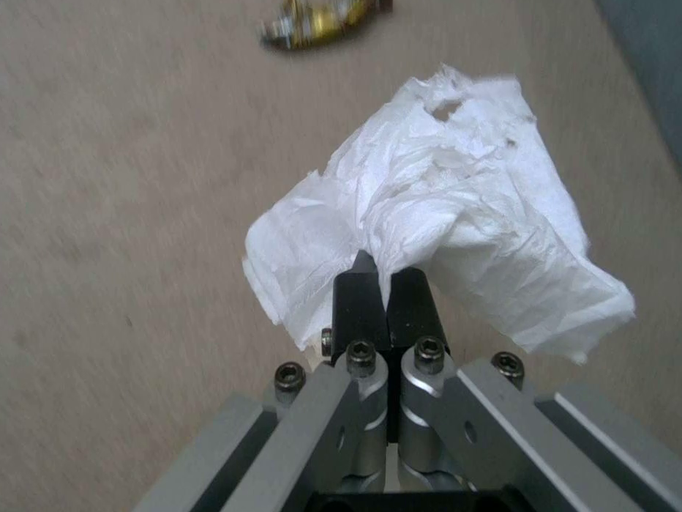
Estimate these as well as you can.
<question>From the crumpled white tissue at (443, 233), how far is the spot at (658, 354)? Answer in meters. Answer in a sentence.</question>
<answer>That's roughly 0.268m.</answer>
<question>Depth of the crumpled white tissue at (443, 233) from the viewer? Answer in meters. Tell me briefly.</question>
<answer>0.131m from the camera.</answer>
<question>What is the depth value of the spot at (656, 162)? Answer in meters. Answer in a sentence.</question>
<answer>It's roughly 0.391m from the lens.</answer>
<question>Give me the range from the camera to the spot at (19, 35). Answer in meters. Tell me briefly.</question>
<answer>Estimated at 0.408m.</answer>
